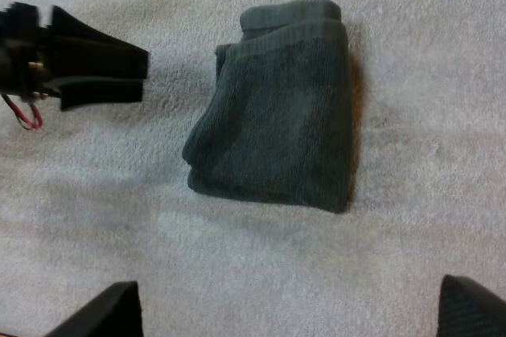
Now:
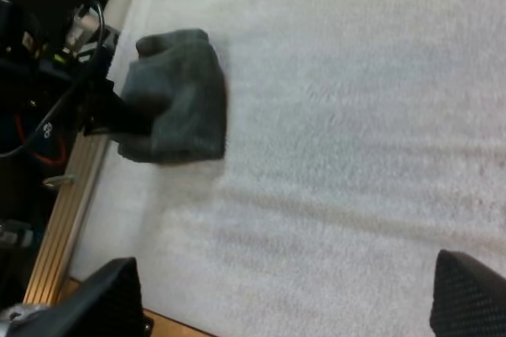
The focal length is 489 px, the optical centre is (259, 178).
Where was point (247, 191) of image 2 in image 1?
[74, 183]
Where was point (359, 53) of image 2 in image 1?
[187, 36]
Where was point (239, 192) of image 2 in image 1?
[65, 184]
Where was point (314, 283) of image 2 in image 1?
[148, 274]
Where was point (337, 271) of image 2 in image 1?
[171, 259]
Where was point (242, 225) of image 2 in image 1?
[69, 220]
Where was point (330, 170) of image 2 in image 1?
[162, 156]
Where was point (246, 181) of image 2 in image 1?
[73, 171]
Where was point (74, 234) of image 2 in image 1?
out of view
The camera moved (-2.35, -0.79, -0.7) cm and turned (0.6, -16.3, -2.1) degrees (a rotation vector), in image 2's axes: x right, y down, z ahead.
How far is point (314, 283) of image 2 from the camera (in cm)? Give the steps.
Same point in image 1: (148, 274)
Lens distortion: small
Corrected for the turn = (148, 274) rotated by (-0.6, 16.3, 2.1) degrees = (285, 275)
Parallax in x = 285 - 314 = -29 px
Pixels from centre = 285 - 259 = 26 px
Depth = (focal length * move right - pixels from centre * move ahead) / parallax = (489 * (-2.35) - 26 * (-0.7)) / (-29) = (-1149.15 - (-18.2)) / (-29) = -1130.95 / (-29) = 39.0 cm
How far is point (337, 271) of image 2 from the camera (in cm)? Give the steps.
Same point in image 1: (171, 259)
Lens distortion: small
Corrected for the turn = (171, 259) rotated by (-0.6, 16.3, 2.1) degrees = (308, 263)
Parallax in x = 308 - 337 = -29 px
Pixels from centre = 308 - 259 = 49 px
Depth = (focal length * move right - pixels from centre * move ahead) / parallax = (489 * (-2.35) - 49 * (-0.7)) / (-29) = (-1149.15 - (-34.3)) / (-29) = -1114.85 / (-29) = 38.4 cm
